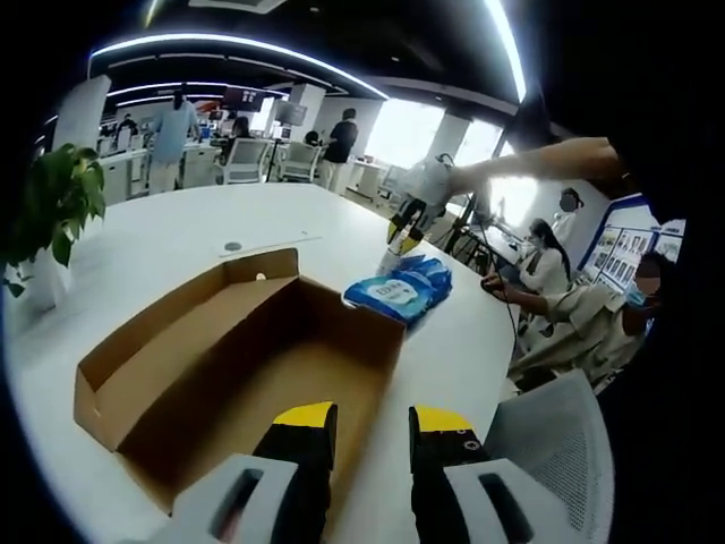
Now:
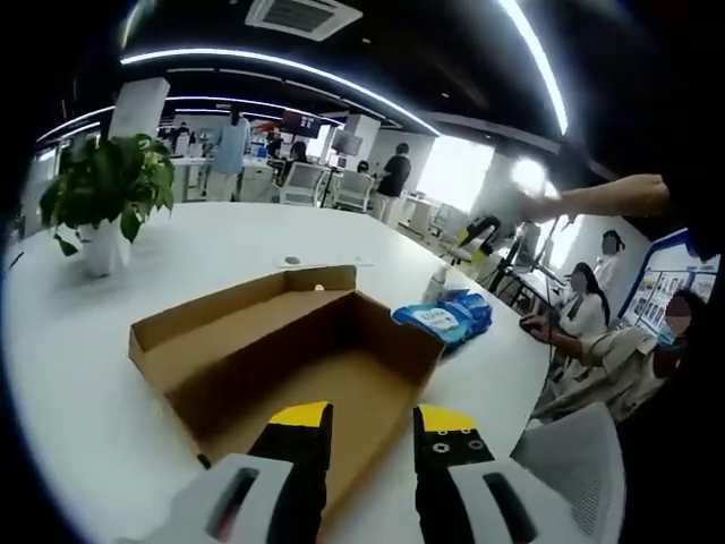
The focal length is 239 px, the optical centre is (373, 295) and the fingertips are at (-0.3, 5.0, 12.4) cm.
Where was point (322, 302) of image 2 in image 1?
[266, 294]
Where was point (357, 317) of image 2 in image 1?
[306, 305]
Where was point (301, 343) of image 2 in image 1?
[250, 347]
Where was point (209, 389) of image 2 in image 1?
[164, 422]
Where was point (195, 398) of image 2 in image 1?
[151, 438]
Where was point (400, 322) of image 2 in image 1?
[354, 304]
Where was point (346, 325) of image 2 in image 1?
[296, 315]
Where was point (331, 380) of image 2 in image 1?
[291, 378]
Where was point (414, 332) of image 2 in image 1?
[370, 316]
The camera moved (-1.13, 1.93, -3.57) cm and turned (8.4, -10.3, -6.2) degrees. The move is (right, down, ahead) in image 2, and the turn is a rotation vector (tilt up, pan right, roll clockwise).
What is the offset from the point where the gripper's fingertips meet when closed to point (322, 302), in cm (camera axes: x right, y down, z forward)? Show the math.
Same point in image 1: (266, 294)
Lens distortion: small
With the camera's turn undone = (266, 294) rotated by (-8.4, 10.3, 6.2) degrees = (313, 320)
Parallax in y = 320 - 302 = 18 px
Pixels from centre = 320 - 295 = 25 px
Depth = (focal length × move down - pixels from centre × move ahead) / parallax = (239 × 1.93 - 25 × (-3.57)) / 18 = (461.27 - (-89.25)) / 18 = 550.52 / 18 = 30.6 cm
Right of the camera = (x - centre x) × depth / focal length = (322 - 373) × 30.6 / 239 = -6.5 cm
Down from the camera = (y - centre y) × depth / focal length = (302 - 295) × 30.6 / 239 = 0.9 cm
From the fingertips = (right, down, depth) - fingertips = (-6.5, 0.9, 30.6) - (-0.3, 5.0, 12.4) = (-6.2, -4.1, 18.2) cm
If I closed now, would that point be between the fingertips? no
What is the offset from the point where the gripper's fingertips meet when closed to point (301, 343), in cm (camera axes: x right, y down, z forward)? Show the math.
Same point in image 1: (250, 347)
Lens distortion: significant, but it mostly cancels in the depth
With the camera's turn undone = (250, 347) rotated by (-8.4, 10.3, 6.2) degrees = (290, 369)
Parallax in y = 369 - 343 = 26 px
Pixels from centre = 369 - 295 = 74 px
Depth = (focal length × move down - pixels from centre × move ahead) / parallax = (239 × 1.93 - 74 × (-3.57)) / 26 = (461.27 - (-264.18)) / 26 = 725.45 / 26 = 27.9 cm
Right of the camera ≈ -8.7 cm
Down from the camera ≈ 6.0 cm
From the fingertips = (right, down, depth) - fingertips = (-8.7, 6.0, 27.9) - (-0.3, 5.0, 12.4) = (-8.4, 1.0, 15.5) cm
If I closed now, would that point be between the fingertips? no
